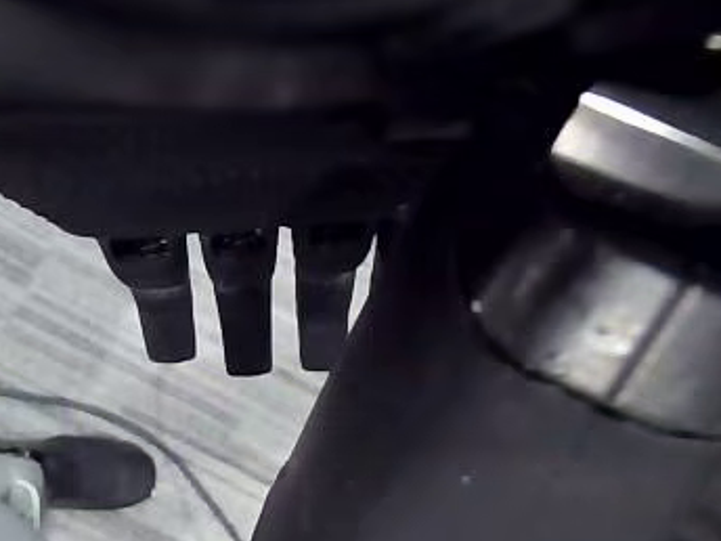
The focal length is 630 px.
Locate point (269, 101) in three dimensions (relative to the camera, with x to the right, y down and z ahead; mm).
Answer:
(-8, -14, 59)

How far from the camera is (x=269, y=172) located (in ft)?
0.240

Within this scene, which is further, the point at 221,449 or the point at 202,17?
the point at 221,449

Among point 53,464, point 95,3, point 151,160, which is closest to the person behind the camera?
point 95,3

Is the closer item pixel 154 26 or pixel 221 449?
pixel 154 26

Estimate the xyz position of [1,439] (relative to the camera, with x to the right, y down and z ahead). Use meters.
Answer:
(-0.348, 0.160, 0.565)

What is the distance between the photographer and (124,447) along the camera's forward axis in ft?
1.956

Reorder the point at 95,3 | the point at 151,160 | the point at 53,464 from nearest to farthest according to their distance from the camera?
the point at 95,3, the point at 151,160, the point at 53,464

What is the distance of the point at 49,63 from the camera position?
2.06 inches

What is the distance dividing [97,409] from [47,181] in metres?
0.596

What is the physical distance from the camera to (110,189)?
0.075m

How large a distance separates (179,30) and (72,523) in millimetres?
648

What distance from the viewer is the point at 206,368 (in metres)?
0.649

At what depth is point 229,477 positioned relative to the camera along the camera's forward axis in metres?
0.637

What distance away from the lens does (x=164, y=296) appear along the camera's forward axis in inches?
5.73

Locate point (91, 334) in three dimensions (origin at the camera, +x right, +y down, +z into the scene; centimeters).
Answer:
(-27.1, 6.3, 61.5)

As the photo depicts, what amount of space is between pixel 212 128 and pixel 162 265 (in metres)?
0.077

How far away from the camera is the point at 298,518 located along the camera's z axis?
7.2 centimetres

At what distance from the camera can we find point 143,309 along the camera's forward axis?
15.0cm

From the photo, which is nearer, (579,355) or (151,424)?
(579,355)

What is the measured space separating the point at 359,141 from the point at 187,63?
0.019 meters

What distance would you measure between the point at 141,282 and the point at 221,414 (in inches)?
21.19

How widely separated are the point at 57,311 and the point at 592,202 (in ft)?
2.104
